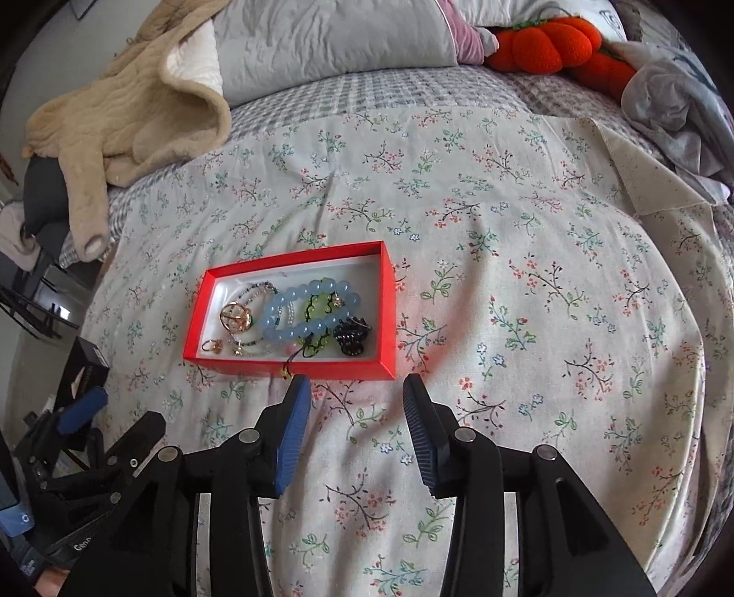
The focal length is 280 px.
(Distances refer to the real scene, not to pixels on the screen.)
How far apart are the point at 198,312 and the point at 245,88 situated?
2.120 feet

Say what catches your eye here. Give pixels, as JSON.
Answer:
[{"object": "beige fleece garment", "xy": [138, 115]}, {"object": "orange plush", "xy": [551, 44]}]

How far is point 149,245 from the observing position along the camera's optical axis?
42.1 cm

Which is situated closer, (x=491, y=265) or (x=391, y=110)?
(x=491, y=265)

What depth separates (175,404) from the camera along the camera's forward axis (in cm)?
25.7

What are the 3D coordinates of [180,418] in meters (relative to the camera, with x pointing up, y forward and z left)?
(-0.118, 0.249, 0.197)

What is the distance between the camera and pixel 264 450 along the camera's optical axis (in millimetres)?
71

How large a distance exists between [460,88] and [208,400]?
602 mm

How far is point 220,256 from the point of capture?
332 mm

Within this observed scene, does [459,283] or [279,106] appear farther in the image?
[279,106]

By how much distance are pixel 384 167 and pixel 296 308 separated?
250mm

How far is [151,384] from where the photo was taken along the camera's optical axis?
27.0 cm

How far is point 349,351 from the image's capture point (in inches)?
7.55

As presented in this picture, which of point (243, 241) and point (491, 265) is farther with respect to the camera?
point (243, 241)

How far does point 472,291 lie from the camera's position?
0.23m

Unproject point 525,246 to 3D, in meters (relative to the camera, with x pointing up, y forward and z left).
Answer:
(0.063, 0.236, -0.162)

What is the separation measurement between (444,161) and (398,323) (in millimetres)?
250

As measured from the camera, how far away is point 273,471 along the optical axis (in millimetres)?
63
